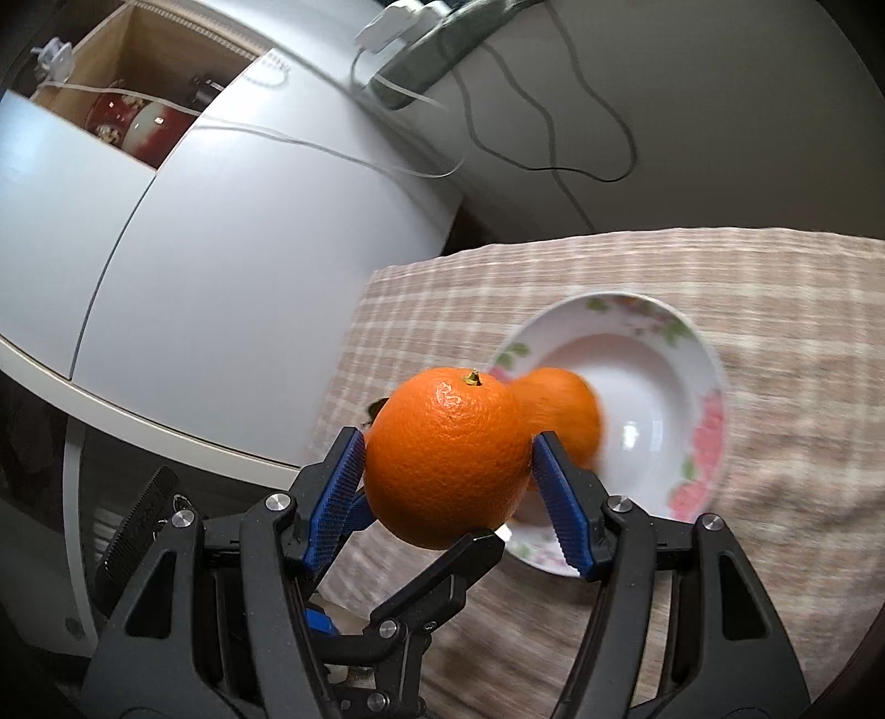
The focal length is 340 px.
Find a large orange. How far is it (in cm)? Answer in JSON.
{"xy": [449, 440], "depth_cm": 10.5}
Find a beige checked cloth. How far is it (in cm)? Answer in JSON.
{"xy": [723, 278], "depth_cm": 17.1}
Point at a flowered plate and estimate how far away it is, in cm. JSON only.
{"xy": [656, 378], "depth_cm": 17.7}
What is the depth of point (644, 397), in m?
0.183
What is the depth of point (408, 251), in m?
0.606
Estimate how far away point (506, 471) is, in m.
0.107
